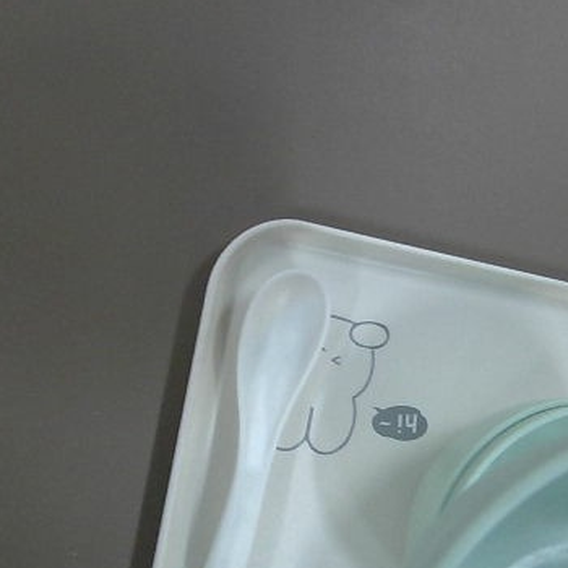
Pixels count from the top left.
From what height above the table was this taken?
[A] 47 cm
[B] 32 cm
[B]
